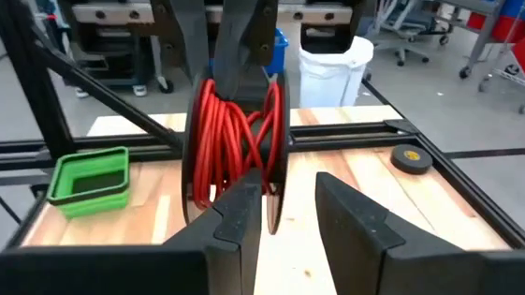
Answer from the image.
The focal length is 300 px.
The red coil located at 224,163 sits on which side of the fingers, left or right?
left

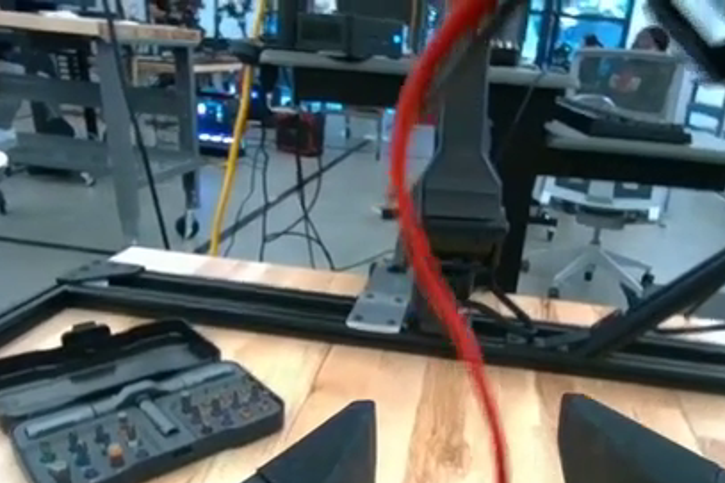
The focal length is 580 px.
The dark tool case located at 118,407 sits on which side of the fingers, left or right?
left

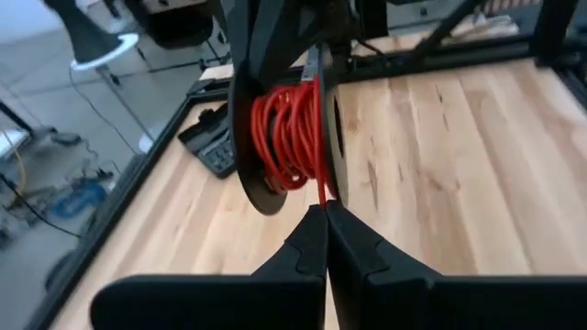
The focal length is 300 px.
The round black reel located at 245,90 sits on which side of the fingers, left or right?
left

